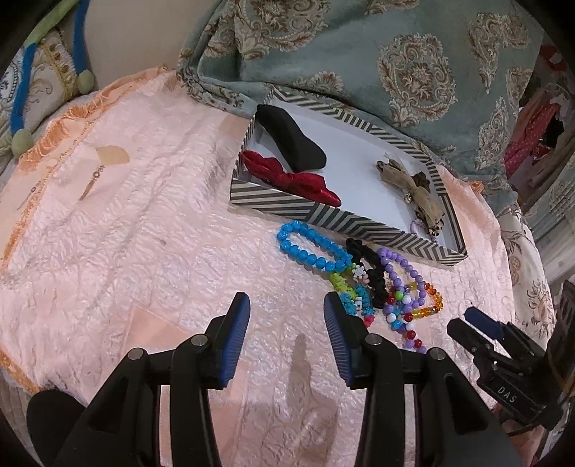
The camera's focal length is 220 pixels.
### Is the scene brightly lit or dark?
brightly lit

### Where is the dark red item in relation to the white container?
inside it

### Which has the larger distance to the camera, the striped box @ column 323, row 216 or pixel column 471, row 250?
pixel column 471, row 250

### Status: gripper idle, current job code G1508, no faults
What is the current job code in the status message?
G1508

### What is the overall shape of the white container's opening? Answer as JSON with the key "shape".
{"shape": "rectangular"}

### 50 cm — is the black pouch @ column 291, row 138 closer than that to the camera? Answer yes or no.
Yes

### Which has the larger distance to the camera, pixel column 125, row 267 or the red bow @ column 291, row 176?
red bow @ column 291, row 176

